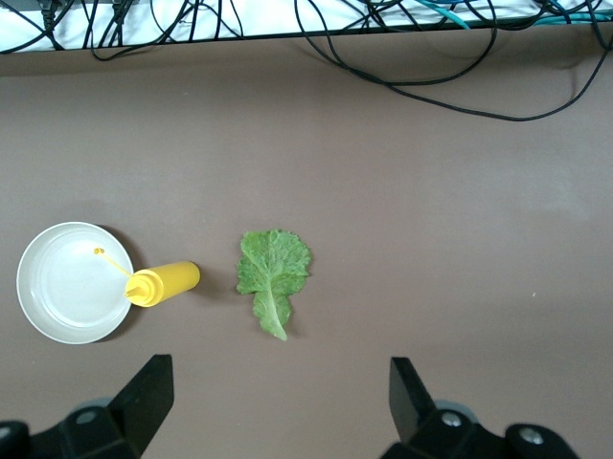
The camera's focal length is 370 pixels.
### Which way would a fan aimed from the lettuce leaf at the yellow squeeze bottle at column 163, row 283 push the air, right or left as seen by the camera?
left

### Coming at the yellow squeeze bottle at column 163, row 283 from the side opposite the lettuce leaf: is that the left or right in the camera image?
left

